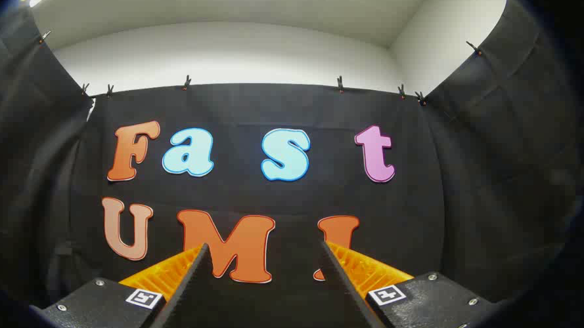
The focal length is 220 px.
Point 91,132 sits 71 cm from the camera.
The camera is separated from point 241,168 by 71 cm.
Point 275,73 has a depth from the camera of 137 cm.
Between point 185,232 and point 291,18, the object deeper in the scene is point 291,18.
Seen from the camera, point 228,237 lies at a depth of 62 cm.
